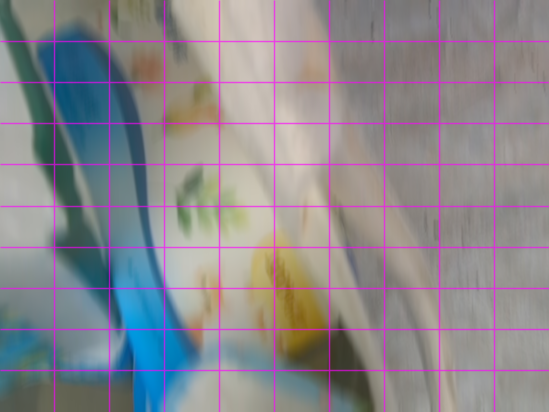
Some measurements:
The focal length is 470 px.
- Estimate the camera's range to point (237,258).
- 14.7 cm
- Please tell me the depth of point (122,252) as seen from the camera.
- 15.6 cm
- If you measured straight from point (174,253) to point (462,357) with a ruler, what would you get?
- 25.0 cm
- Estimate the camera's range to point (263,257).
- 14.5 cm
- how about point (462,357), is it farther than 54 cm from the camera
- No
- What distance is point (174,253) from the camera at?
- 15.2 cm
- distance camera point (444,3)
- 38.1 cm
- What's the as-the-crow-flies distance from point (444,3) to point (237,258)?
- 33.3 cm
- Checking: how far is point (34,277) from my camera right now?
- 12.4 cm
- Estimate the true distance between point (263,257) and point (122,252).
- 4.3 cm
